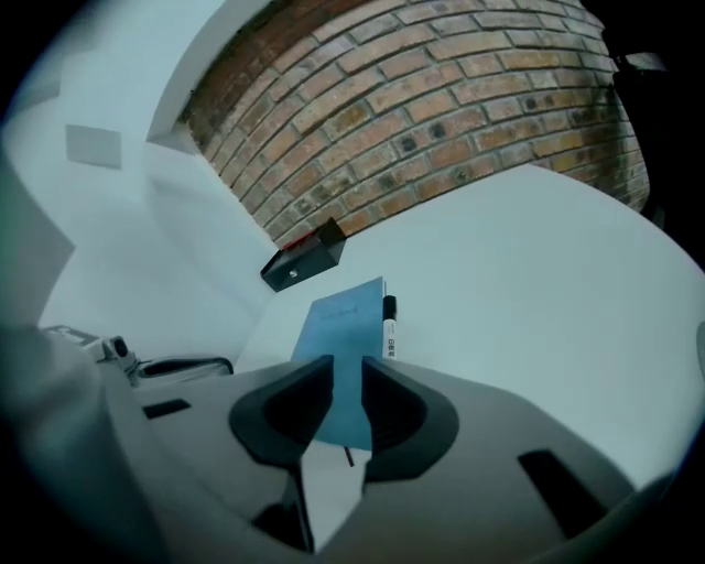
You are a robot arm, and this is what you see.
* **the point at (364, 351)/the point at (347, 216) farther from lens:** The point at (347, 216)
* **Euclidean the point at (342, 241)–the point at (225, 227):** 356 millimeters
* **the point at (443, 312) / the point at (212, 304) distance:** 499 millimeters
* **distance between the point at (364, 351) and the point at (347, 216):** 384 millimeters
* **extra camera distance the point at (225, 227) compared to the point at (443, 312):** 251 millimeters
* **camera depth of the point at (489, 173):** 307 millimeters
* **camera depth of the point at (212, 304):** 355 millimeters
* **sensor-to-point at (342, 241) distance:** 460 millimeters
